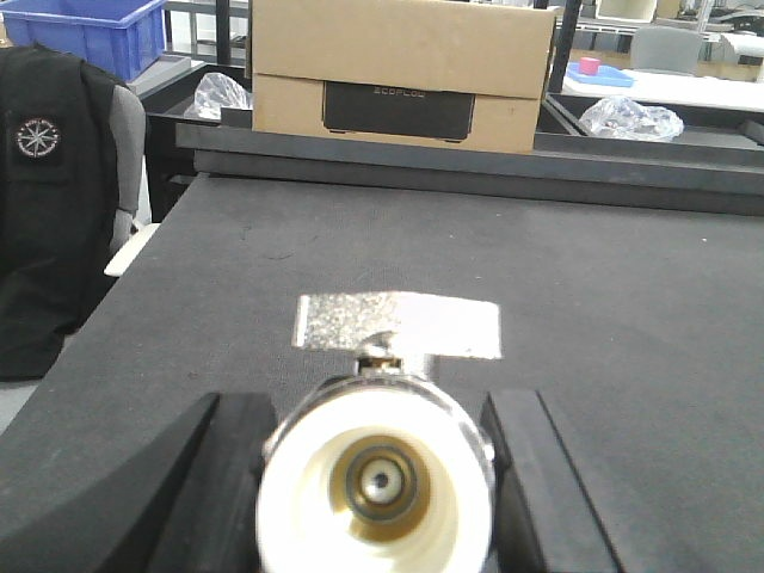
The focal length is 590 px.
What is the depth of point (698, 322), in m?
0.691
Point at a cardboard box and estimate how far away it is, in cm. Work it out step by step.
Position in the image: (412, 72)
Edges: (253, 57), (543, 82)
Size in pixels = √((543 − 253)² + (82 − 57)²) = 291 px
Real size ≈ 47.4 cm
Distance = focal length × real size ÷ size in pixels = 590 × 47.4 ÷ 291 = 96.1 cm
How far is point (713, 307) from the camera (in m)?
0.726
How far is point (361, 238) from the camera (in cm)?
81.8
